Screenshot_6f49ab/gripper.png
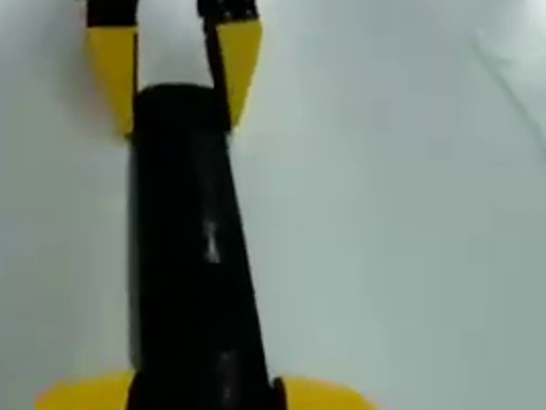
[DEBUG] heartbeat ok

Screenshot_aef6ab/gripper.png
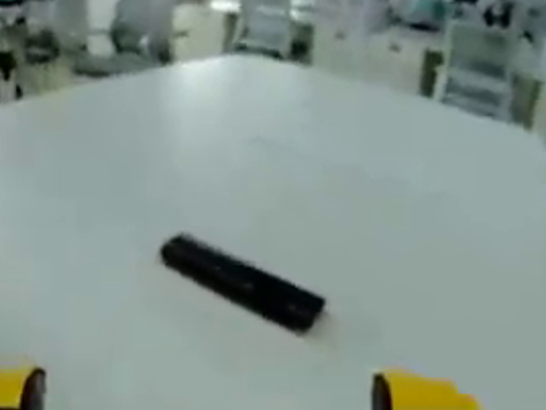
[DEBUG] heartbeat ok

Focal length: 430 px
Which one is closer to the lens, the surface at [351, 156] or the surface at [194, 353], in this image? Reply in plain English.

It's the surface at [194, 353].

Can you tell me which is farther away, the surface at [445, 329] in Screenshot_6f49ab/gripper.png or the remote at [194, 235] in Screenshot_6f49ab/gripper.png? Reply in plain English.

The surface at [445, 329] in Screenshot_6f49ab/gripper.png is the more distant one.

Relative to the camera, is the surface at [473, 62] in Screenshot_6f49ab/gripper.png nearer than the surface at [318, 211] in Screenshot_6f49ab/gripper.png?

No.

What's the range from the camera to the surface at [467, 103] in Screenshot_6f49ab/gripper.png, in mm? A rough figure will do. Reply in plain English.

Estimated at 262 mm.

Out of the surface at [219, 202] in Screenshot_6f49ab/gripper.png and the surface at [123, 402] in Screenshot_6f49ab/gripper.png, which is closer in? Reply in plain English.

The surface at [123, 402] in Screenshot_6f49ab/gripper.png is closest.

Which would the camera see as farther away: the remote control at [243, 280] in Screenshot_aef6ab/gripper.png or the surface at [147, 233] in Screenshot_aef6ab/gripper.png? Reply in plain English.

The surface at [147, 233] in Screenshot_aef6ab/gripper.png lies farther out.

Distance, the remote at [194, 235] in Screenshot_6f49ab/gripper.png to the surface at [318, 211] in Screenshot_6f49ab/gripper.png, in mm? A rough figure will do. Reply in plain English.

Estimated: 66 mm.

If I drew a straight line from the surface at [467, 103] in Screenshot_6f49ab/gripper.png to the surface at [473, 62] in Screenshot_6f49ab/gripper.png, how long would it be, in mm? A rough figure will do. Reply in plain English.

67 mm or so.

